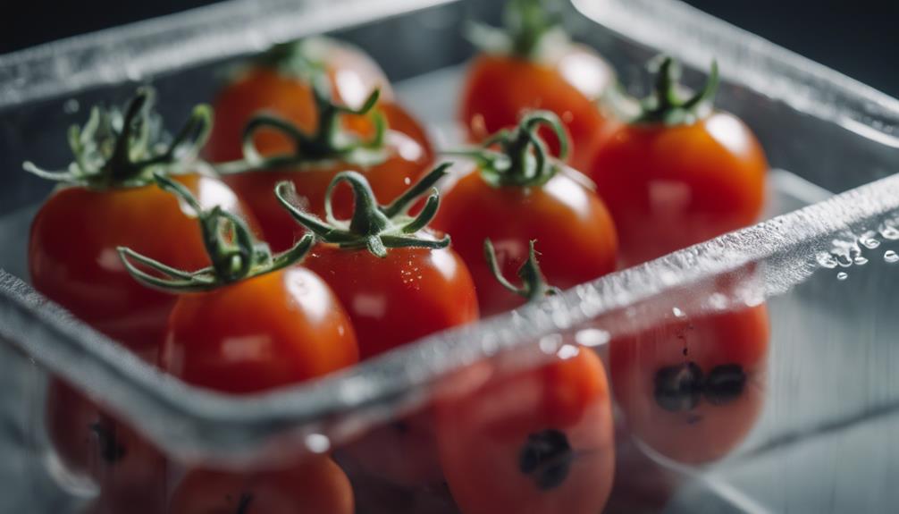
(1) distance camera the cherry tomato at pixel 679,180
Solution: 33.2 cm or so.
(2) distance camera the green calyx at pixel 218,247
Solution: 27.9 cm or so.
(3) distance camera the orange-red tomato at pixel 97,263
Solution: 30.9 cm or so.
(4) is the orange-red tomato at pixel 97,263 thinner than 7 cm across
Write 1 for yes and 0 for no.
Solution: 1
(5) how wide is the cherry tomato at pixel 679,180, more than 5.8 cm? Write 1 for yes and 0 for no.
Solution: 0
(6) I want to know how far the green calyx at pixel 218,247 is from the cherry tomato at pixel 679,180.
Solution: That's roughly 8.8 cm.
